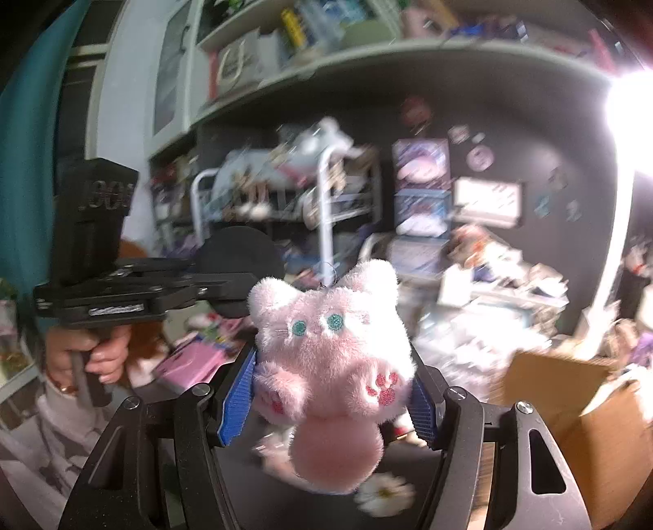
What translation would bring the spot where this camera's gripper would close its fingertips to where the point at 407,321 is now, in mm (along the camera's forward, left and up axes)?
(315, -150, -45)

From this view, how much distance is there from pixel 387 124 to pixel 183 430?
623 millimetres

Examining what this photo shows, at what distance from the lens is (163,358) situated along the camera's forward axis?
1.320ft

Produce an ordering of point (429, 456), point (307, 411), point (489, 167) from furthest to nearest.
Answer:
point (489, 167)
point (429, 456)
point (307, 411)

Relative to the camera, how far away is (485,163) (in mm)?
414

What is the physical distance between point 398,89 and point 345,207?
28.2 centimetres

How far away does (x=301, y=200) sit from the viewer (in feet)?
1.300

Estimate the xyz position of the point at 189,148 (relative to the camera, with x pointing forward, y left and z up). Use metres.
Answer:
(0.661, 0.454, 0.430)

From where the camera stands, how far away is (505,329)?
317mm

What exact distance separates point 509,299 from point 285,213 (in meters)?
0.398

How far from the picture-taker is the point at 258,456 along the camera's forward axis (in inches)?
10.11

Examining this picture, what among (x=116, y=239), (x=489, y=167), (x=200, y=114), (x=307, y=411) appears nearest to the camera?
(x=307, y=411)

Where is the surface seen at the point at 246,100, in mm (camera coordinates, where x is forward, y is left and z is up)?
(415, 168, 377)

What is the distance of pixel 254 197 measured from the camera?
1.354ft

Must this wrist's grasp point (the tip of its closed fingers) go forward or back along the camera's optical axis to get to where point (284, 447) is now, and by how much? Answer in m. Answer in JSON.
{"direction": "forward", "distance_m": 0.127}

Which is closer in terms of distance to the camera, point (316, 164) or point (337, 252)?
point (316, 164)

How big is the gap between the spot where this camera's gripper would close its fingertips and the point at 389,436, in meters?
0.209

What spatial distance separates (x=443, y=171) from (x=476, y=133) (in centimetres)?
18.9

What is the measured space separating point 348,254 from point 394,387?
22.13 inches

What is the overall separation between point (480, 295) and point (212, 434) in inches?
15.98

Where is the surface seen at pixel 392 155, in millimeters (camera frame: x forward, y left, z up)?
(515, -153, 281)

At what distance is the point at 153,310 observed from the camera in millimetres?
117

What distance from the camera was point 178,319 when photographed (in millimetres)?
490

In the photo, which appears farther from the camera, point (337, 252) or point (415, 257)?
point (337, 252)

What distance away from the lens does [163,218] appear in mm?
757

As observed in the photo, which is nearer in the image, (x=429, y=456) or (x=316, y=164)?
(x=429, y=456)

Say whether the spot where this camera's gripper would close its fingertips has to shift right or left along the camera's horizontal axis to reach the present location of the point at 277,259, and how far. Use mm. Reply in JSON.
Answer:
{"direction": "left", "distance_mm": 36}
